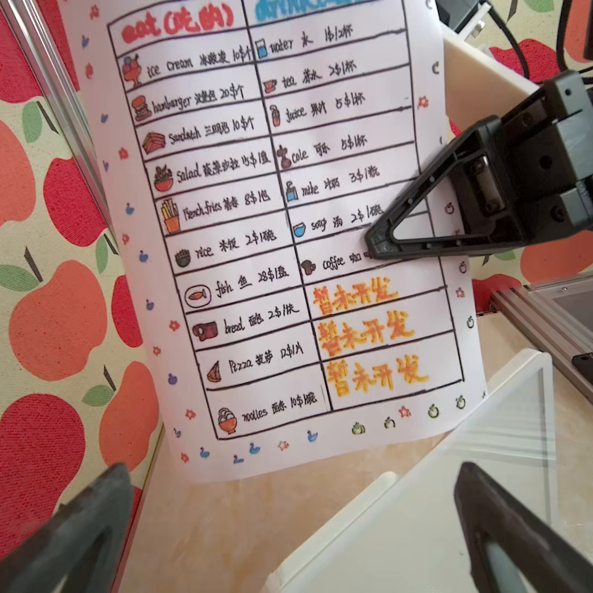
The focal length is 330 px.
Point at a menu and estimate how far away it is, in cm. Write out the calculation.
Location: (266, 112)
Opposite edges: (121, 246), (409, 182)
Apparent span = sqrt((409 - 121)^2 + (246 - 182)^2) = 295 px
Actual span: about 15.9 cm
Depth = focal length * actual span / apparent span = 330 * 15.9 / 295 = 17.8 cm
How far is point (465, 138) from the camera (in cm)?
16.9
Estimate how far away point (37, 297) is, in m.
0.435
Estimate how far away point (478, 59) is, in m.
0.169
